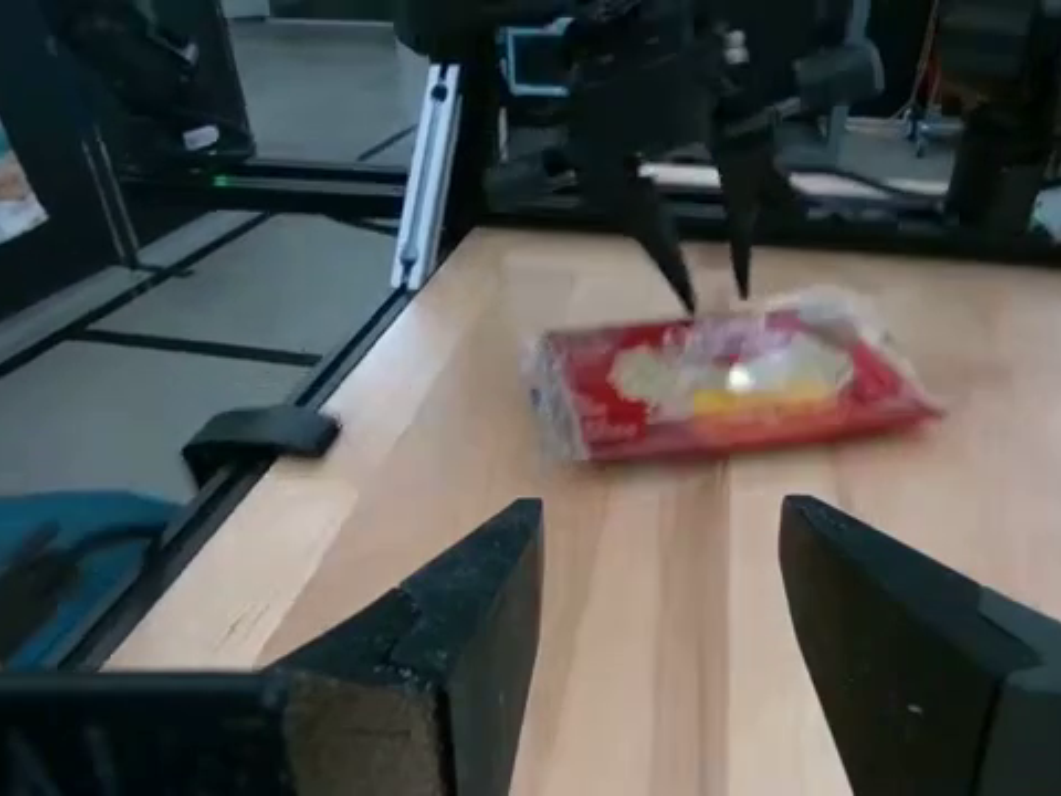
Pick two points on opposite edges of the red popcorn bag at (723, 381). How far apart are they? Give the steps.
True size ~ 17.3 cm
Endpoints: (536, 408), (899, 356)
Size in pixels = sqrt((899 - 536)**2 + (408 - 356)**2) = 367 px
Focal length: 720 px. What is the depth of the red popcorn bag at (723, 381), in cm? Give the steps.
Distance = focal length * true size / size in pixels = 720 * 17.3 / 367 = 33.9 cm
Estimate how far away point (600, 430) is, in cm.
28.9
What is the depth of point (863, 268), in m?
0.455
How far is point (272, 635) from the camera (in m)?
0.216
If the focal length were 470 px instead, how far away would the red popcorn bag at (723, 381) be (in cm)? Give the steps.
Distance = focal length * true size / size in pixels = 470 * 17.3 / 367 = 22.2 cm
